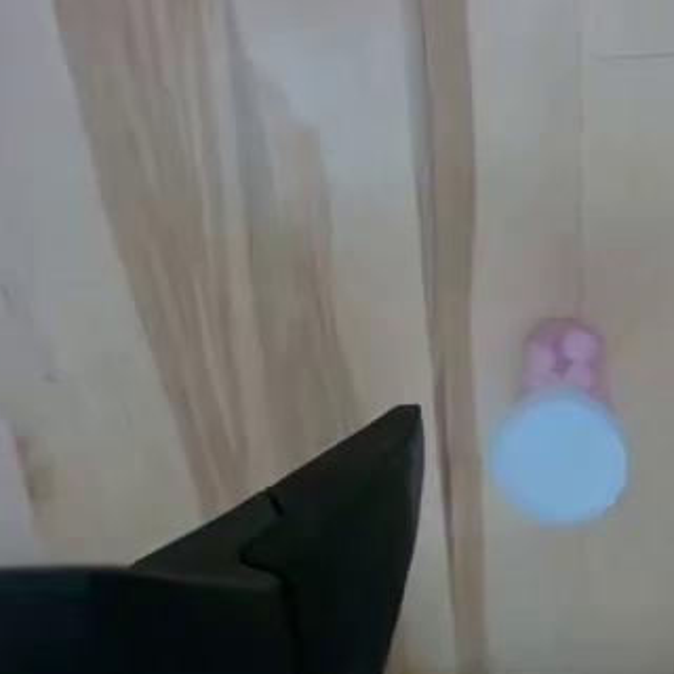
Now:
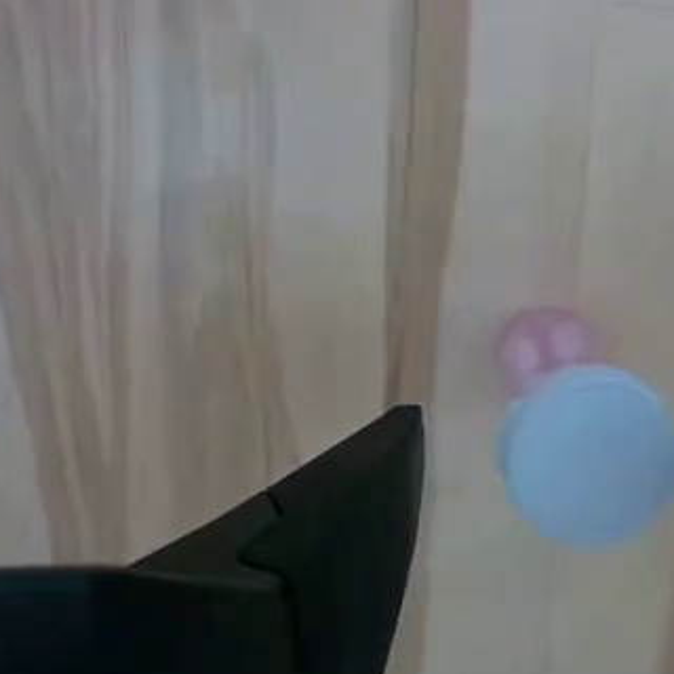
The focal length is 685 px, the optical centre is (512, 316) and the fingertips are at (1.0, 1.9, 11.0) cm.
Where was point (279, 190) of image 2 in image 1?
[335, 241]
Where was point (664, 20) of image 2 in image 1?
[641, 67]
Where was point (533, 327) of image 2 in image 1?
[547, 337]
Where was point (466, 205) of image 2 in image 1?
[484, 239]
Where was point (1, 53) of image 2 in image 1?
[124, 148]
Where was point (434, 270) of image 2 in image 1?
[464, 296]
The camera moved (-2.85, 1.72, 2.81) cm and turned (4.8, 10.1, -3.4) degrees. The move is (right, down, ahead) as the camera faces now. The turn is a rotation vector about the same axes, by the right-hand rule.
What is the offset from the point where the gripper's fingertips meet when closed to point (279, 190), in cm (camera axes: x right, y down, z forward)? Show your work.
In image 1: (335, 241)
Lens distortion: small
Corrected for the turn = (335, 241) rotated by (-4.8, -10.1, 3.4) degrees = (204, 281)
Parallax in y = 281 - 190 = 91 px
Pixels from centre = 281 - 316 = -35 px
Depth = (focal length * move down - pixels from centre * move ahead) / parallax = (685 * 1.72 - (-35) * 2.81) / 91 = (1178.2 - (-98.35)) / 91 = 1276.55 / 91 = 14.0 cm
Right of the camera = (x - centre x) * depth / focal length = (279 - 512) * 14.0 / 685 = -4.8 cm
Down from the camera = (y - centre y) * depth / focal length = (190 - 316) * 14.0 / 685 = -2.6 cm
Offset = (right, down, depth) - fingertips = (-4.8, -2.6, 14.0) - (1.0, 1.9, 11.0) = (-5.8, -4.5, 3.0) cm
Would the fingertips close on that exact spot? no
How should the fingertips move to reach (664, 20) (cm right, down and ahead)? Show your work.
In image 1: (641, 67)
Lens distortion: small
Corrected for the turn = (641, 67) rotated by (-4.8, -10.1, 3.4) degrees = (529, 138)
Parallax in x = 529 - 664 = -135 px
Pixels from centre = 529 - 512 = 17 px
Depth = (focal length * move right - pixels from centre * move ahead) / parallax = (685 * (-2.85) - 17 * 2.81) / (-135) = (-1952.25 - 47.77) / (-135) = -2000.02 / (-135) = 14.8 cm
Right of the camera = (x - centre x) * depth / focal length = (664 - 512) * 14.8 / 685 = 3.3 cm
Down from the camera = (y - centre y) * depth / focal length = (20 - 316) * 14.8 / 685 = -6.4 cm
Offset = (right, down, depth) - fingertips = (3.3, -6.4, 14.8) - (1.0, 1.9, 11.0) = (2.3, -8.3, 3.8) cm
Would the fingertips close on that exact spot? no
